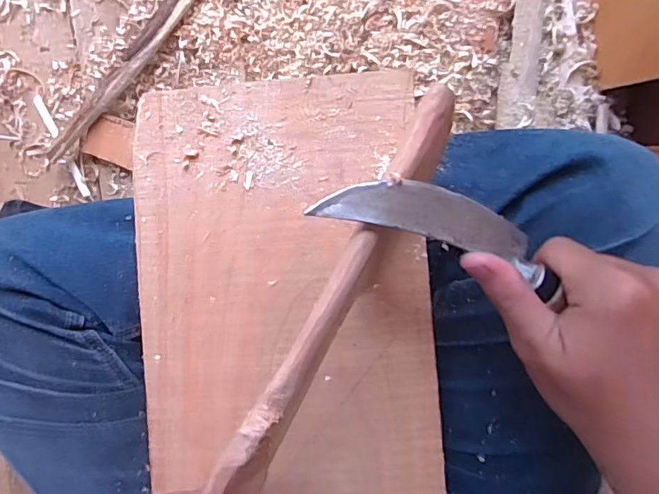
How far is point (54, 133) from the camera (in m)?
0.539
